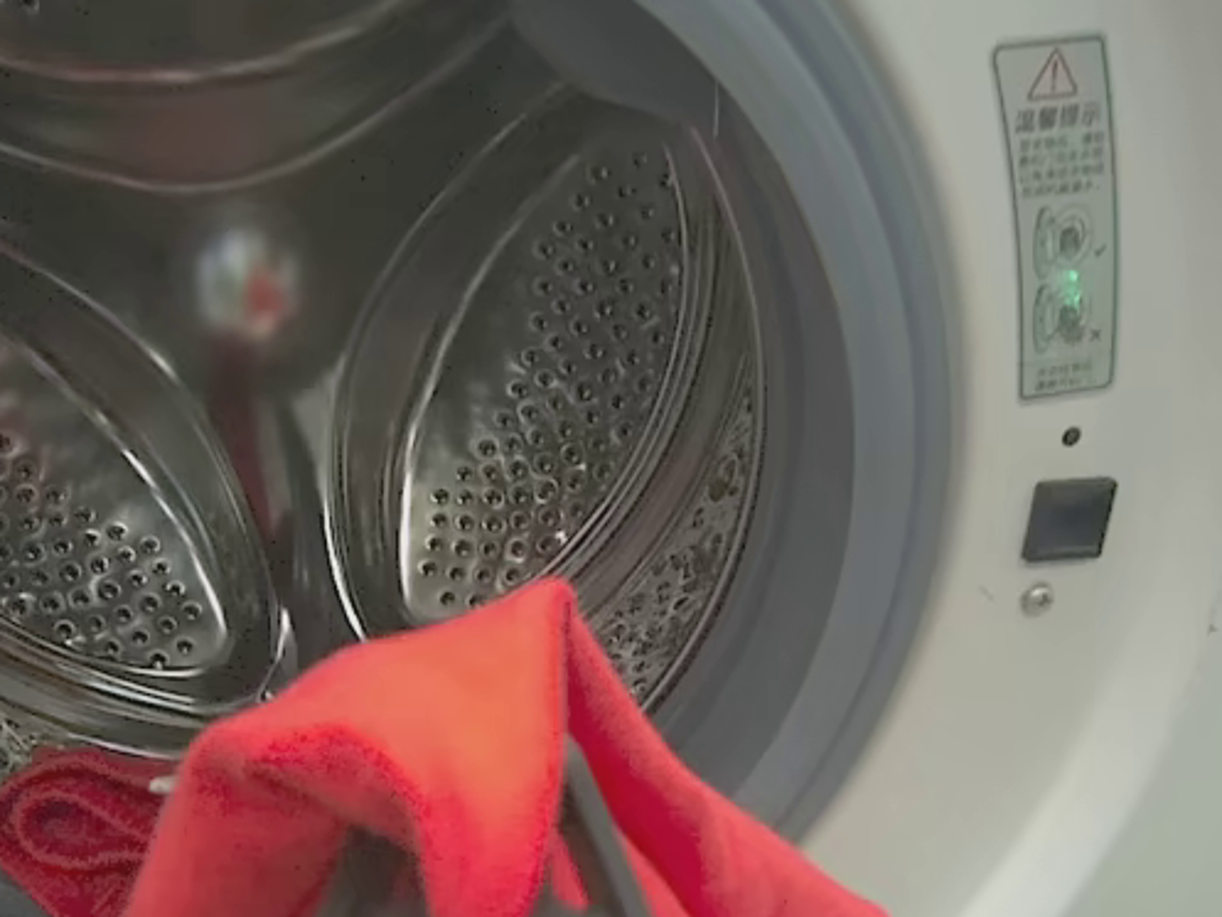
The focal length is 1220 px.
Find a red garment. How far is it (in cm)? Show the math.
Pixel: (65, 819)
Opposite edges: (37, 903), (88, 752)
Size in the image = √((88 − 37)² + (903 − 752)²) = 159 px
True size ≈ 4.3 cm
Depth = focal length × true size ÷ size in the image = 1220 × 4.3 ÷ 159 = 33.0 cm
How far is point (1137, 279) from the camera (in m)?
0.263
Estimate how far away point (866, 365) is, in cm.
25.8
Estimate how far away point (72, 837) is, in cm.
34.4
